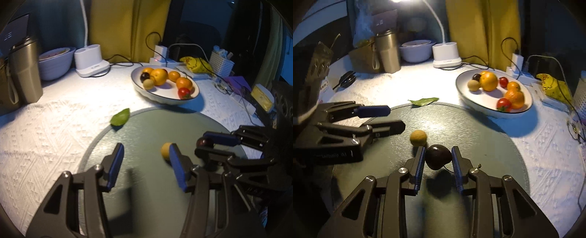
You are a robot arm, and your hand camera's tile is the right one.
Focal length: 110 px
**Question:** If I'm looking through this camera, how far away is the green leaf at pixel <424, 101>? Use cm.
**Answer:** Roughly 23.1 centimetres from the viewpoint.

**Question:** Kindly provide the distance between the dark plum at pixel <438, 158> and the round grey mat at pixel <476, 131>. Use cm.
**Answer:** I get 8.5 centimetres.

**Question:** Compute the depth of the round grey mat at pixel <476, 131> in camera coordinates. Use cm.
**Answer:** 16.8 centimetres from the camera.

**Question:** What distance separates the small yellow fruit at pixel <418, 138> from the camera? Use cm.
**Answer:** It's roughly 14.6 centimetres from the lens.

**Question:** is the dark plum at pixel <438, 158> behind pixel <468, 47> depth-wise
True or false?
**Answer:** False

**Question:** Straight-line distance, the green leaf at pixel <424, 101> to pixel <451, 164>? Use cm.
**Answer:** Best guess: 14.2 centimetres.

